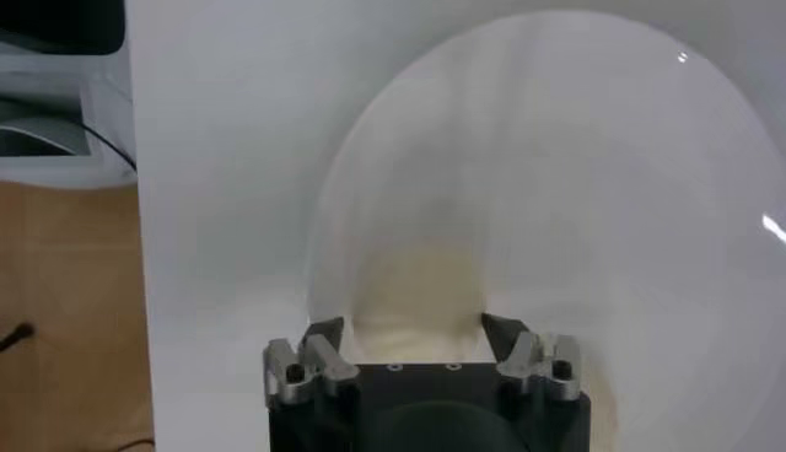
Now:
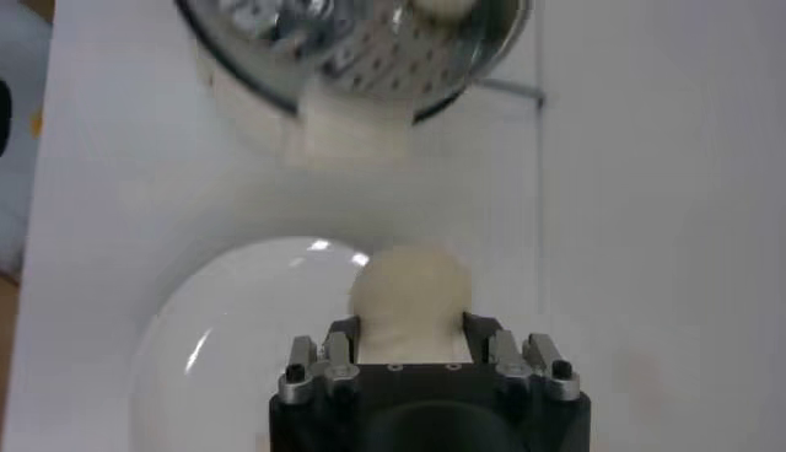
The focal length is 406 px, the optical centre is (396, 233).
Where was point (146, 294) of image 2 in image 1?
[312, 135]
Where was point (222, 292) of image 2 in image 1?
[435, 126]
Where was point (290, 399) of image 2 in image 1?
on the gripper
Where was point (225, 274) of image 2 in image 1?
[440, 89]
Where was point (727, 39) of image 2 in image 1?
out of view
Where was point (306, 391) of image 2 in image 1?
on the gripper
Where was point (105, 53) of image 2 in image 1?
out of view
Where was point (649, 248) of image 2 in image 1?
out of view
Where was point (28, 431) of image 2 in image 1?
[181, 343]
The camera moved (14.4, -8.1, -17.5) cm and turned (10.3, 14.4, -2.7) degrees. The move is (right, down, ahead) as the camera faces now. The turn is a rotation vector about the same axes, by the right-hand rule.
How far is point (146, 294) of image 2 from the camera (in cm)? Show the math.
Same point in image 1: (312, 135)
Lens distortion: small
Corrected for the turn = (312, 135) rotated by (-10.3, -14.4, 2.7) degrees = (205, 198)
Disparity in y = 198 - 294 = -96 px
Pixels from centre = 198 - 233 = -35 px
Depth = (focal length × move down - pixels from centre × move ahead) / disparity = (406 × (-8.1) - (-35) × (-17.5)) / (-96) = (-3288.6 - 612.5) / (-96) = -3901.1 / (-96) = 40.6 cm
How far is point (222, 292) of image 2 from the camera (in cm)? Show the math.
Same point in image 1: (435, 126)
Lens distortion: small
Corrected for the turn = (435, 126) rotated by (-10.3, -14.4, 2.7) degrees = (336, 201)
Disparity in x = 336 - 222 = 114 px
Pixels from centre = 336 - 396 = -60 px
Depth = (focal length × move right - pixels from centre × move ahead) / disparity = (406 × 14.4 - (-60) × (-17.5)) / 114 = (5846.4 - 1050) / 114 = 4796.4 / 114 = 42.1 cm
